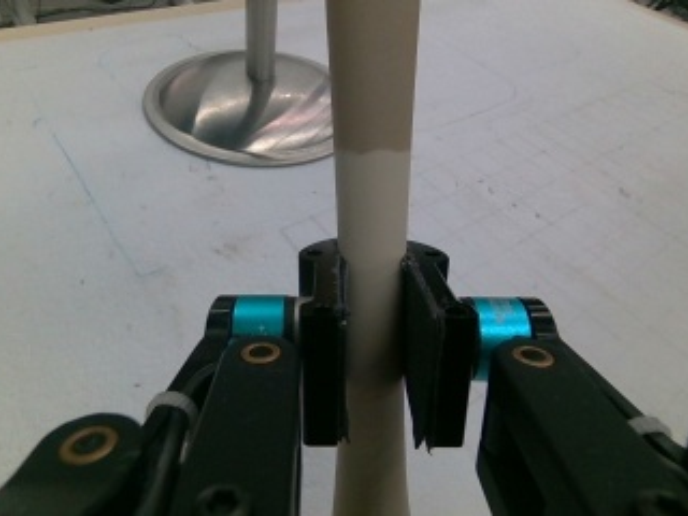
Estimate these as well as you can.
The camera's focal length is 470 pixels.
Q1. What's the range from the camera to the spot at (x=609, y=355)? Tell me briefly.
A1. It's roughly 21.3 cm from the lens.

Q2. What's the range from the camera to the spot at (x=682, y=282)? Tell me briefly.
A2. It's roughly 25.3 cm from the lens.

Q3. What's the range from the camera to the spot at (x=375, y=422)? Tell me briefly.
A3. It's roughly 10.0 cm from the lens.

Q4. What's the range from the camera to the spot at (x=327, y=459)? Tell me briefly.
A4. It's roughly 16.4 cm from the lens.

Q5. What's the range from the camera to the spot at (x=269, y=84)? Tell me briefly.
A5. It's roughly 30.9 cm from the lens.

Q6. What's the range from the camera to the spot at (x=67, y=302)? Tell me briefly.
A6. It's roughly 18.9 cm from the lens.

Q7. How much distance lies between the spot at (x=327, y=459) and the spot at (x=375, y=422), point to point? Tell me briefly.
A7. 7.4 cm or so.

